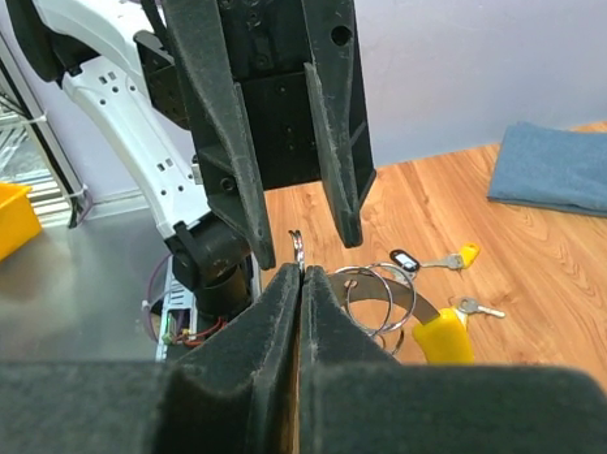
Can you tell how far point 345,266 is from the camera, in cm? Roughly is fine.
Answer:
68 cm
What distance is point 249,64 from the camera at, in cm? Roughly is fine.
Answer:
20 cm
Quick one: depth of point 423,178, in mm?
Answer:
796 mm
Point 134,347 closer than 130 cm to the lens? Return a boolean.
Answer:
true
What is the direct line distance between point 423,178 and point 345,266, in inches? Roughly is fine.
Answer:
9 in
